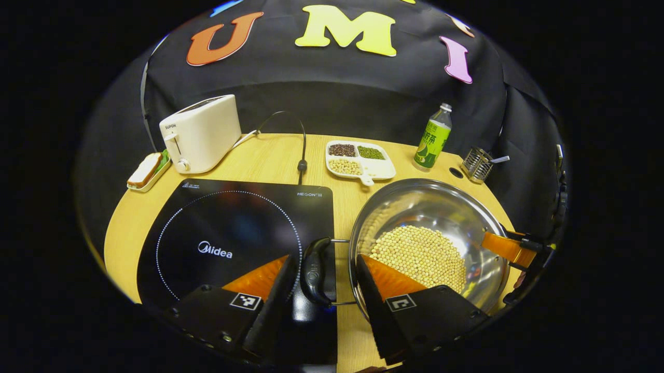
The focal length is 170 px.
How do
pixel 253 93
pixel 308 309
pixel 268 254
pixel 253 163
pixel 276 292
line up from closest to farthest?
pixel 276 292, pixel 308 309, pixel 268 254, pixel 253 163, pixel 253 93

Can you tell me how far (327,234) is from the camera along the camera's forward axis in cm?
17.5

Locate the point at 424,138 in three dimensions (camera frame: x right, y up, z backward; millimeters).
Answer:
(204, 128, -310)

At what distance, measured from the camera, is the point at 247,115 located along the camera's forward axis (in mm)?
453

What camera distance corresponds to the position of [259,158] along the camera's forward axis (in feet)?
1.091

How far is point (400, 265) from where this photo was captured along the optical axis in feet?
0.519

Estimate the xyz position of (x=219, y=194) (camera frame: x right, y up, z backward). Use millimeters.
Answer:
(-157, -8, -193)

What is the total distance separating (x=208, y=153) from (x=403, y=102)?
0.588m

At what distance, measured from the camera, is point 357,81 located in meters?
0.409

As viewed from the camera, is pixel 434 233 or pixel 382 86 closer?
pixel 434 233

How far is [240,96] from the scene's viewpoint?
0.398m

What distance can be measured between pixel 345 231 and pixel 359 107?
0.456 m

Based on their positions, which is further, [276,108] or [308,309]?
[276,108]

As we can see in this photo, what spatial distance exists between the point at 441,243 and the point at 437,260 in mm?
35

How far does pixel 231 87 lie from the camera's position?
36.5 centimetres

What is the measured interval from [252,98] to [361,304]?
60.5 cm

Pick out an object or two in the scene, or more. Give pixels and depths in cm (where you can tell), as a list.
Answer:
- induction cooktop (229, 233): 15.3 cm
- green-labelled bottle (433, 140): 28.9 cm
- toaster (200, 133): 22.2 cm
- wire holder (477, 165)
- pot (432, 224): 20.8 cm
- sandwich (146, 170)

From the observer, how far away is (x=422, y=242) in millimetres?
187
